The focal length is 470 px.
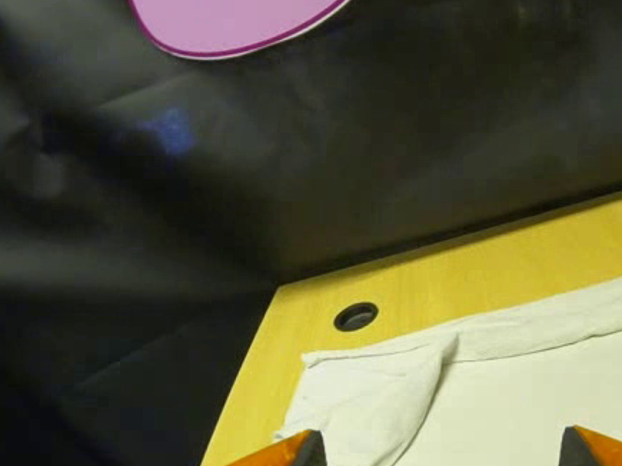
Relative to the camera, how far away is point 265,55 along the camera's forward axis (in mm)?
431

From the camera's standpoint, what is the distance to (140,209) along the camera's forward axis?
523 mm

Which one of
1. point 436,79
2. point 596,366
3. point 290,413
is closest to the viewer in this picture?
point 596,366

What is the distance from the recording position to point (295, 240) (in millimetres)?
562

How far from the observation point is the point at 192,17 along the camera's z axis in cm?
41.0

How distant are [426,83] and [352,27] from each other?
0.338 ft

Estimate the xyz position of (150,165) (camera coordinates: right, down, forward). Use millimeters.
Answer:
(-186, -85, 495)

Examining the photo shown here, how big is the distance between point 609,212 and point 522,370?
30.3 centimetres

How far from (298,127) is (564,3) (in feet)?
1.088

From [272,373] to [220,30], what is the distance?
39.2cm

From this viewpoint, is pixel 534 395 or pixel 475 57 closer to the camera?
pixel 534 395

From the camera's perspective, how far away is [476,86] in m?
0.441

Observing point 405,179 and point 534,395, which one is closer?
point 534,395

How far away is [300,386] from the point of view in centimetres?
40.0

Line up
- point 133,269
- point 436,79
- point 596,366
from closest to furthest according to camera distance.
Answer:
1. point 596,366
2. point 436,79
3. point 133,269

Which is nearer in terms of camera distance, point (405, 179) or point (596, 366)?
point (596, 366)

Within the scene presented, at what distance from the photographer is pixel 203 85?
1.472 feet

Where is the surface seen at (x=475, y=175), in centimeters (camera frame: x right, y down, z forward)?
(18.7, -7.8, 49.9)

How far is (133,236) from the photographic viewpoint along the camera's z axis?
1.770 ft

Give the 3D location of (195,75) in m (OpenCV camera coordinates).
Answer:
(-0.129, -0.182, 0.443)

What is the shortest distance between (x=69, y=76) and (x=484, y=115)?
47.0cm

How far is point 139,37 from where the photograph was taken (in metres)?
0.422

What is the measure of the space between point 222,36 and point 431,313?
378 millimetres
